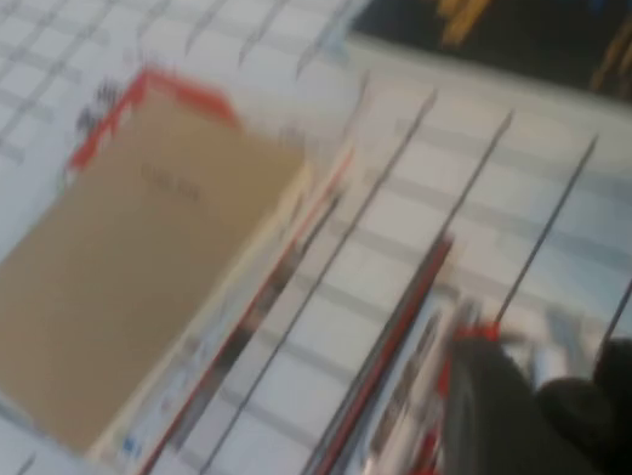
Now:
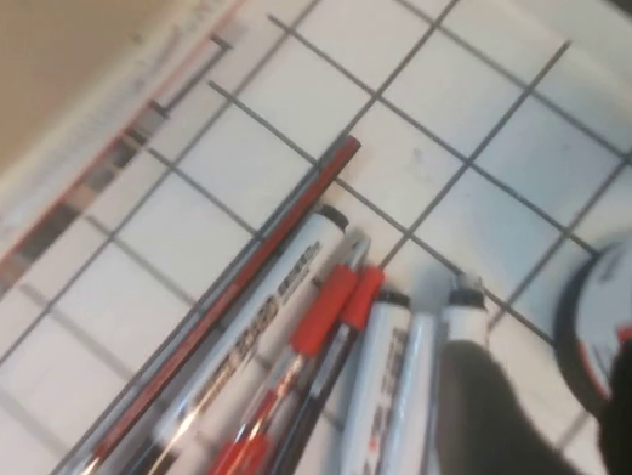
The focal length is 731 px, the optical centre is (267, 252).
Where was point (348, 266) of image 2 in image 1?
[467, 324]
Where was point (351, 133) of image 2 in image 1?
[447, 229]
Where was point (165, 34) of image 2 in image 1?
[295, 191]
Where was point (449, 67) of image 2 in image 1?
[512, 166]
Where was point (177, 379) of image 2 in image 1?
[352, 439]
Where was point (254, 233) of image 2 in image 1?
[389, 316]
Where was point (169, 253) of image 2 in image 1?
[326, 346]
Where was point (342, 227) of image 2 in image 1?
[456, 297]
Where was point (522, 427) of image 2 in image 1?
on the gripper
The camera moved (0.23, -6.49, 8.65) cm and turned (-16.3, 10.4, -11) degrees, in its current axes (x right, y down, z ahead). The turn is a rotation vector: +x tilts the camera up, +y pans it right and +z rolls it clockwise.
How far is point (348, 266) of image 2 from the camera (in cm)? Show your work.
Match in image 1: (467, 324)
Lens distortion: small
With the camera's turn undone = (467, 324) rotated by (16.3, -10.4, 11) degrees = (333, 140)
Shift in y = 140 - 266 = -126 px
Pixels from centre = 140 - 252 = -112 px
Depth = (focal length * move down - pixels from centre * move ahead) / shift = (731 * (-6.49) - (-112) * 8.65) / (-126) = (-4744.19 - (-968.8)) / (-126) = -3775.39 / (-126) = 30.0 cm
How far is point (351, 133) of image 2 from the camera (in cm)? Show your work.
Match in image 1: (447, 229)
Lens distortion: small
With the camera's turn undone = (447, 229) rotated by (16.3, -10.4, 11) degrees = (337, 41)
Shift in y = 41 - 133 = -92 px
Pixels from centre = 41 - 252 = -211 px
Depth = (focal length * move down - pixels from centre * move ahead) / shift = (731 * (-6.49) - (-211) * 8.65) / (-92) = (-4744.19 - (-1825.15)) / (-92) = -2919.04 / (-92) = 31.7 cm
